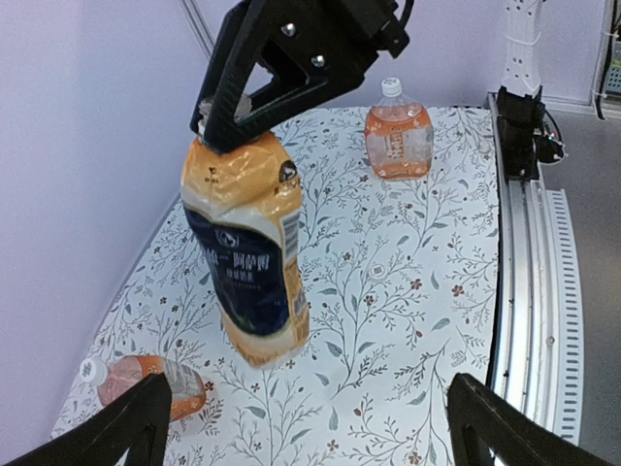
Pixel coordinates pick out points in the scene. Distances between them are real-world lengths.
Straight-line distance, the spot at x=486, y=447 to the spot at x=515, y=279: 0.43 metres.
Measured from the camera, the spot at x=283, y=253 is 0.18 metres away.
The spot at x=536, y=249 lies at roughly 0.43 metres from the camera.
